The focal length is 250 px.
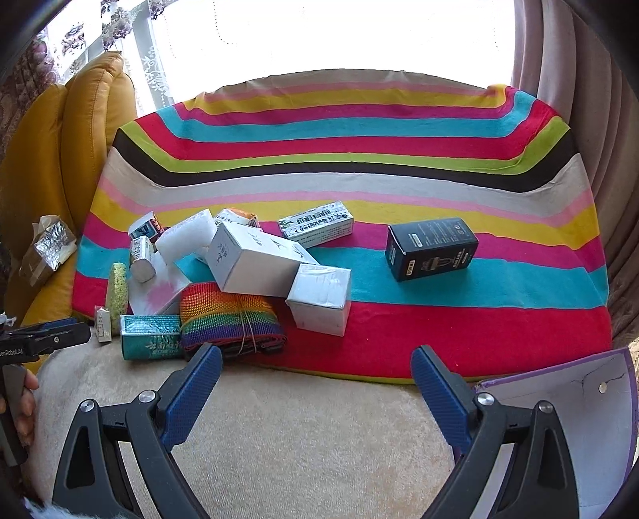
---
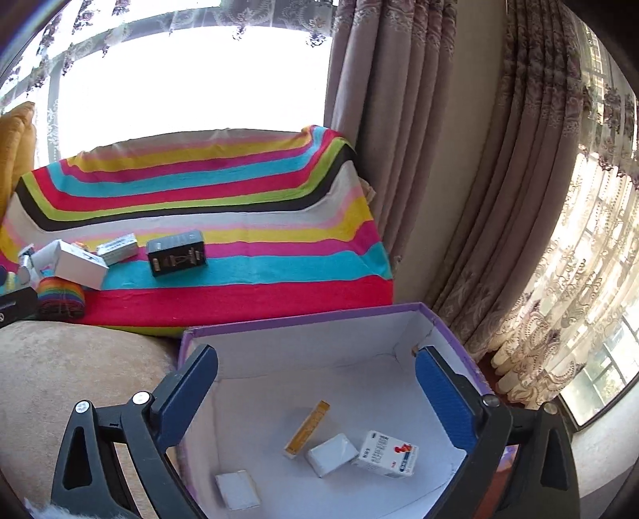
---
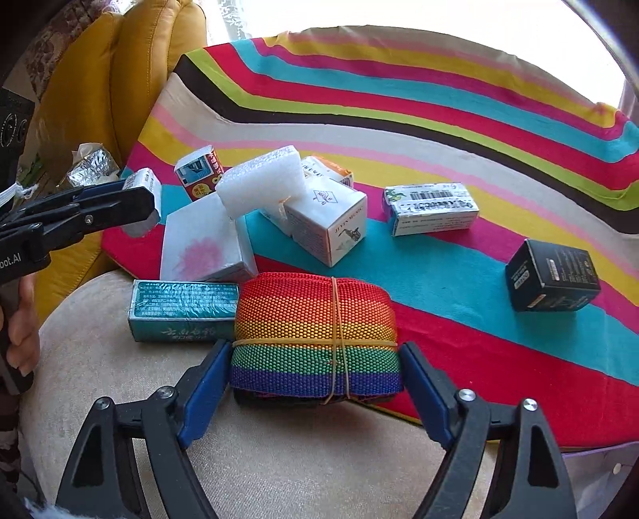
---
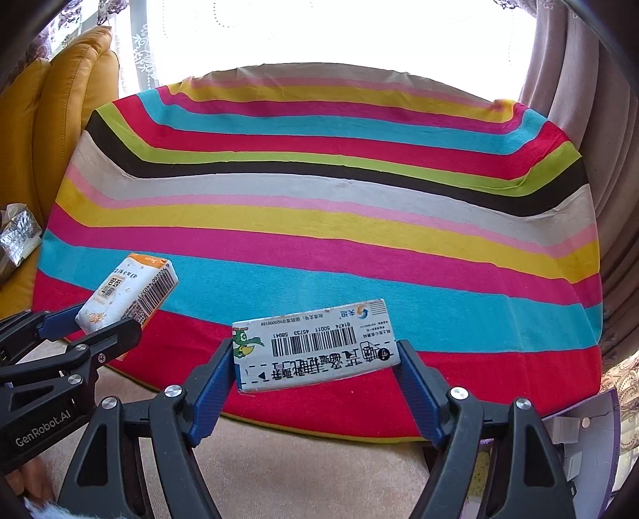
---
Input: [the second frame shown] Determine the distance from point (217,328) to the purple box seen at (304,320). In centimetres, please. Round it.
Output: 9
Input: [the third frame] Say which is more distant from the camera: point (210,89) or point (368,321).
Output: point (210,89)
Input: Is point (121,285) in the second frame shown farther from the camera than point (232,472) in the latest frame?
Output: yes
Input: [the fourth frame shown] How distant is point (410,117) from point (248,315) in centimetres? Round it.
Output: 48
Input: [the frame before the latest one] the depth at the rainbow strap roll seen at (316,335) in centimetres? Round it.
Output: 9
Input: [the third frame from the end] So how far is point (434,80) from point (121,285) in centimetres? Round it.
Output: 75
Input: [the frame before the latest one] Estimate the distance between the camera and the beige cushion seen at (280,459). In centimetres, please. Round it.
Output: 8
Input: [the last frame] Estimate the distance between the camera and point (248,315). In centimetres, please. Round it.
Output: 19
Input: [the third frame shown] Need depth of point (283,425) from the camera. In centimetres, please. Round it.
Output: 10
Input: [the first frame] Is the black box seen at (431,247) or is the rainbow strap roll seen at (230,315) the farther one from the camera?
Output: black box
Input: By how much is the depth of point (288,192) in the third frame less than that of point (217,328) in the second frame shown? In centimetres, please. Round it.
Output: 9
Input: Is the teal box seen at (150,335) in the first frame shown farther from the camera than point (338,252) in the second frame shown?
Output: no
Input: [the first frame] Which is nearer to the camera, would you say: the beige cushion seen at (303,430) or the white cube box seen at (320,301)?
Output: beige cushion
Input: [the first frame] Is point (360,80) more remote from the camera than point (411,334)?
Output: yes
